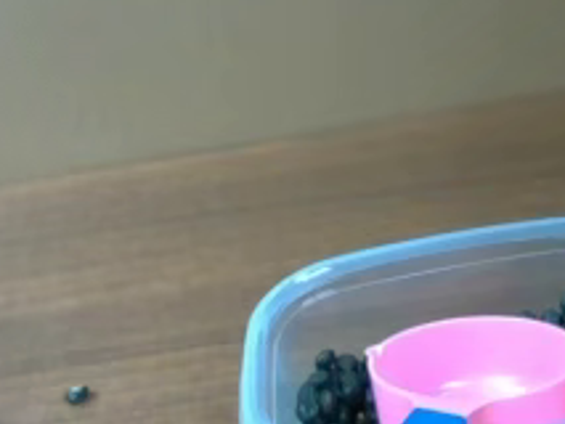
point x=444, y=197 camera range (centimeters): 51.8
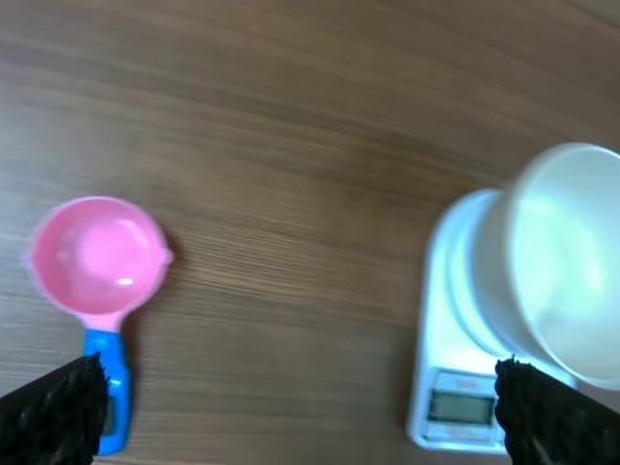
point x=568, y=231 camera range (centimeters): 35.2
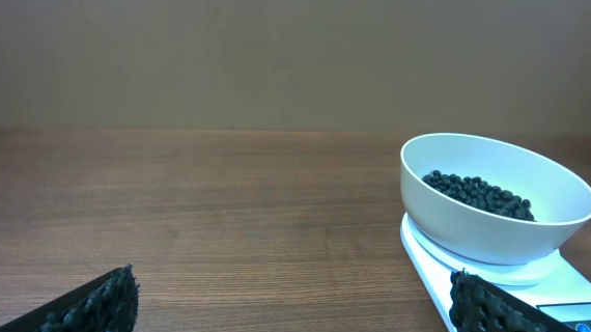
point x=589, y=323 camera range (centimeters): 26.4
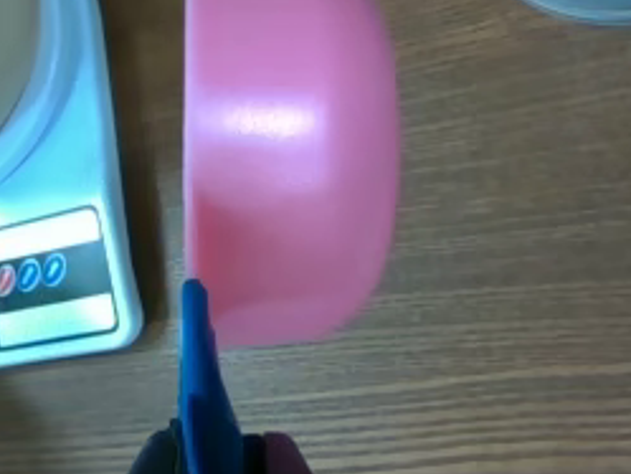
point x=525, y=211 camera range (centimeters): 31.2
